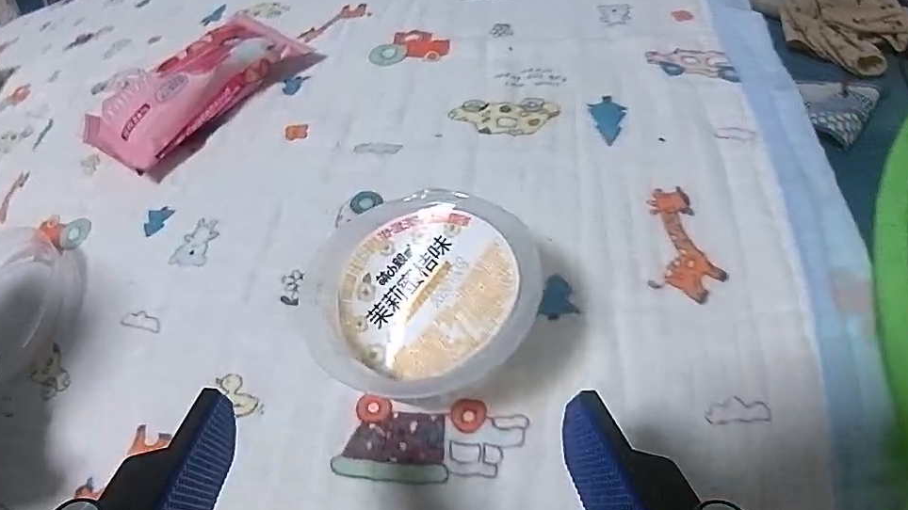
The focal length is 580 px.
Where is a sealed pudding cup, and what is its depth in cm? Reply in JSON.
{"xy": [432, 293], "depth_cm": 17.1}
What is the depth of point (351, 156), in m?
0.256
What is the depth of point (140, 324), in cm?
21.9
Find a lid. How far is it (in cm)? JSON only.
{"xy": [16, 293], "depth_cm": 25.1}
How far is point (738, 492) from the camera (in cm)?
13.2
